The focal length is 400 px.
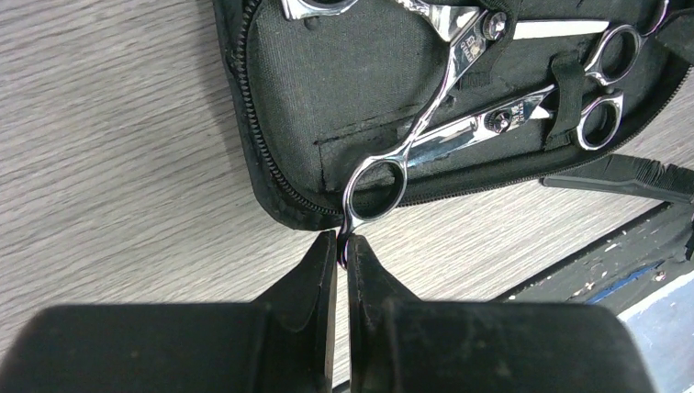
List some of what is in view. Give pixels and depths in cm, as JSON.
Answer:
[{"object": "large scissors", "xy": [453, 54], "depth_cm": 14.1}]

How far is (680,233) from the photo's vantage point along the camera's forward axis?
12.61 inches

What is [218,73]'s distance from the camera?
0.121 meters

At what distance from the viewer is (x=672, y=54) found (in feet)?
0.632

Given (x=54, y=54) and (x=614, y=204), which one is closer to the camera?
(x=54, y=54)

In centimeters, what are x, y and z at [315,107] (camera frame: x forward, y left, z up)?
(13.4, 1.1, 3.0)

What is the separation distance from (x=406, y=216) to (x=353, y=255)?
0.074 meters

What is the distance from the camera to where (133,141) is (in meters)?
0.122

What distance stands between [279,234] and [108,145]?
0.069m

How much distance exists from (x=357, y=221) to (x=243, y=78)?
0.065m

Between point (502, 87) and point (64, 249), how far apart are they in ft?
0.562

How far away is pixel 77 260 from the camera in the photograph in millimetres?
133

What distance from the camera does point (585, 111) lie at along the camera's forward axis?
0.597ft

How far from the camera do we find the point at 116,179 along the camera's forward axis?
125 millimetres

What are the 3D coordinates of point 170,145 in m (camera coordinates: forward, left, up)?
(0.127, 0.057, 0.016)

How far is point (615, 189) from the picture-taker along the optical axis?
0.801 ft

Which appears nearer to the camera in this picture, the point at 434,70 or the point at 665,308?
the point at 434,70

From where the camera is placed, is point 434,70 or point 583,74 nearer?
point 434,70
